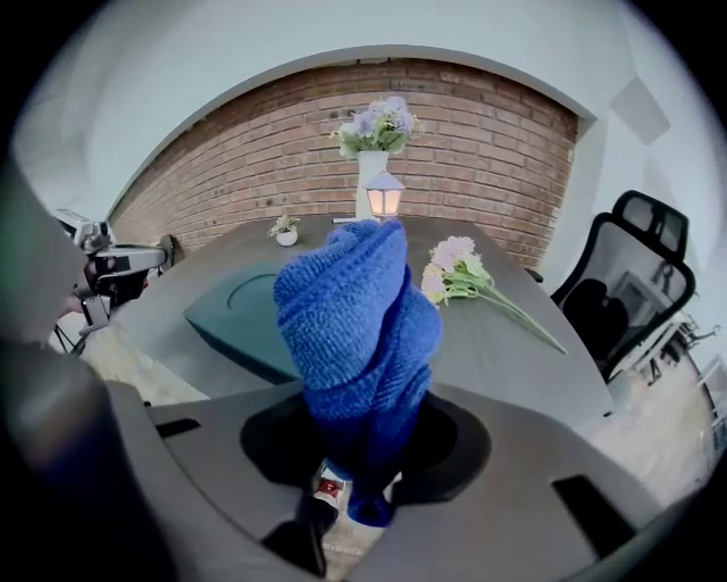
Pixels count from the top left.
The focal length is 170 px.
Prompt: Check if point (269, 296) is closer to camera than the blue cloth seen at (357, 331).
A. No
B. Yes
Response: A. No

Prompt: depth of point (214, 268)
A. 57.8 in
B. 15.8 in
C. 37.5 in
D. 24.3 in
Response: B. 15.8 in

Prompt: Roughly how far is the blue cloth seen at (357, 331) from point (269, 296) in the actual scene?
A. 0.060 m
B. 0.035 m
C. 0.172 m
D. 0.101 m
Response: C. 0.172 m

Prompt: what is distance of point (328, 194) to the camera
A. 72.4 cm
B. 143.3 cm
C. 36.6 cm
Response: A. 72.4 cm

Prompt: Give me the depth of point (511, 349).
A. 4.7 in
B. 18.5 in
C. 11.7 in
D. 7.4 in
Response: D. 7.4 in

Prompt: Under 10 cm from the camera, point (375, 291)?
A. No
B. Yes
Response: B. Yes

